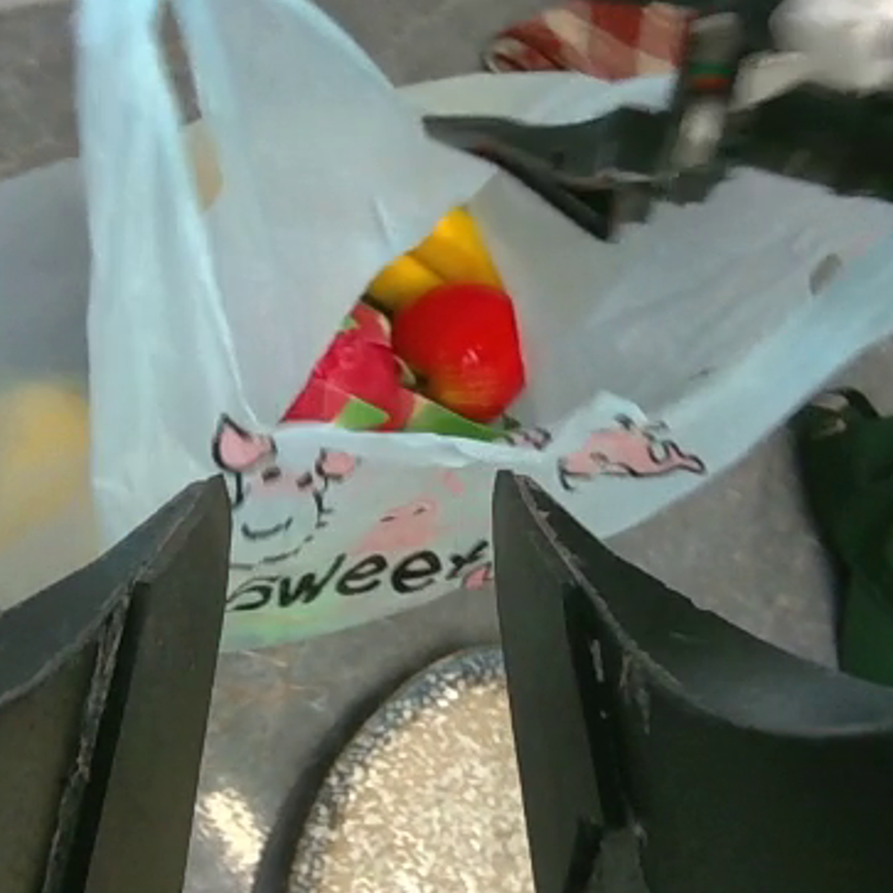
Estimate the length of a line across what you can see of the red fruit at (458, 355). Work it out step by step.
Actual span ≈ 6.9 cm
Edge pixels: (447, 286), (469, 417)
Apparent span = √((469 - 447)² + (417 - 286)²) = 133 px
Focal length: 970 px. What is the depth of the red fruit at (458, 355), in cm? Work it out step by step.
Depth = focal length · actual span / apparent span = 970 · 6.9 / 133 = 50.3 cm
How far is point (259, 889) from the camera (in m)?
0.41
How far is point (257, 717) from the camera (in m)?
0.45
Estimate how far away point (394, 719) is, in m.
0.46
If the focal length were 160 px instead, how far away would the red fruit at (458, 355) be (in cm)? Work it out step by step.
Depth = focal length · actual span / apparent span = 160 · 6.9 / 133 = 8.3 cm
